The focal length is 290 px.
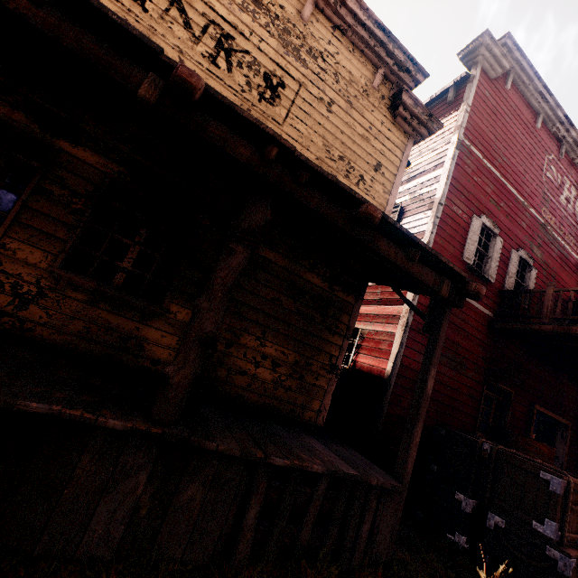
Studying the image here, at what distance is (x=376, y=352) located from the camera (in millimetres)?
6902

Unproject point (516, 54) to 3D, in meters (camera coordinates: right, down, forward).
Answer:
(6.84, -7.06, 8.70)

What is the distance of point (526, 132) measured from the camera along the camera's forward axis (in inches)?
370

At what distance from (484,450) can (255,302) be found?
474 cm

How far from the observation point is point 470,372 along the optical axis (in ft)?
24.6

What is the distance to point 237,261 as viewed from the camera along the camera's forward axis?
9.28 feet

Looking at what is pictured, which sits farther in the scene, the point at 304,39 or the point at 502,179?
the point at 502,179

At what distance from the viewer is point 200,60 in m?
4.64

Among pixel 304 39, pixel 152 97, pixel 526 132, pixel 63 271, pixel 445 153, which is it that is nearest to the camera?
pixel 152 97

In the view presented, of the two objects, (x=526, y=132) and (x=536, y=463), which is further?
(x=526, y=132)

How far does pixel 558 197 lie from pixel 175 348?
1330 cm

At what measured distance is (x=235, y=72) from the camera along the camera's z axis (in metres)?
4.90

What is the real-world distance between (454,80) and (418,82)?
121 inches

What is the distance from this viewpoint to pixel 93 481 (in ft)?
7.27

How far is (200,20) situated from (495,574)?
9432 mm

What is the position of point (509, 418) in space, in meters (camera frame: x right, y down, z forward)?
(6.27, 3.68, 8.21)

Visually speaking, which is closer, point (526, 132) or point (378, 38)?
point (378, 38)

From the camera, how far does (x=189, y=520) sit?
2.50 meters

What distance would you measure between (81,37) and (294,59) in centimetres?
442

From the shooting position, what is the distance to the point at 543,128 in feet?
32.5

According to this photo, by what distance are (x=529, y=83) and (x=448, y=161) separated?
4978 millimetres

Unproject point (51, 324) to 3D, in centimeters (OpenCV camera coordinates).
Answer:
(-299, 45, 363)

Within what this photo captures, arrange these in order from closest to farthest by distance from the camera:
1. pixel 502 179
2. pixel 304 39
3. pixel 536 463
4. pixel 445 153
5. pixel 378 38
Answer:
pixel 536 463 → pixel 304 39 → pixel 378 38 → pixel 445 153 → pixel 502 179
